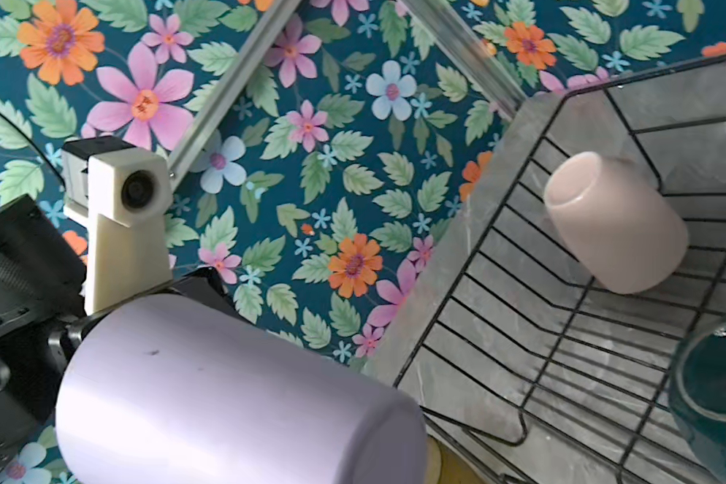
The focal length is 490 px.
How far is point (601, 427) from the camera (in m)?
0.411
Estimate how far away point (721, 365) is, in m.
0.225
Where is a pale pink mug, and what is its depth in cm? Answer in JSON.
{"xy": [621, 228], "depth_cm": 38.8}
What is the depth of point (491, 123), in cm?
85.5
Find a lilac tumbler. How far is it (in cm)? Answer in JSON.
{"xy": [212, 426], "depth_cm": 16.6}
